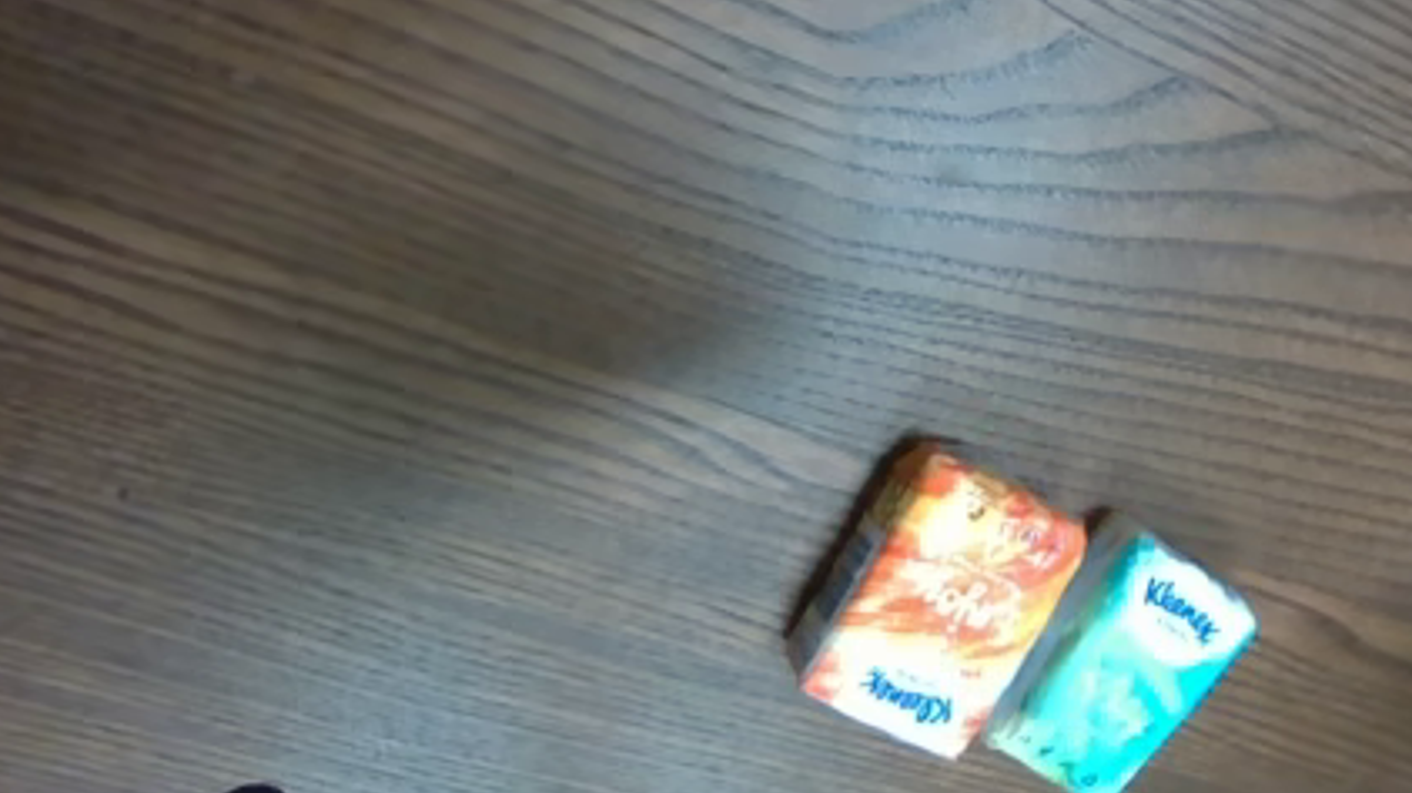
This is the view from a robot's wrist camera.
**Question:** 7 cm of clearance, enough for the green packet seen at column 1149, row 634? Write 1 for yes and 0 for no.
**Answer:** 1

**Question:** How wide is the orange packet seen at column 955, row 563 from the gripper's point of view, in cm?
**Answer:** roughly 5.8 cm

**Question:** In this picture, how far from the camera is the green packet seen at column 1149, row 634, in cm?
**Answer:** roughly 29.8 cm

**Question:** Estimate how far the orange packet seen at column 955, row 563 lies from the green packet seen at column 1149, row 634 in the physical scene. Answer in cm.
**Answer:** roughly 6.0 cm

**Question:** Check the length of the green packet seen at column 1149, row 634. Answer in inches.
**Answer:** roughly 2.9 in

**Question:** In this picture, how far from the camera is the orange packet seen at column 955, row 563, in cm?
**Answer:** roughly 28.4 cm

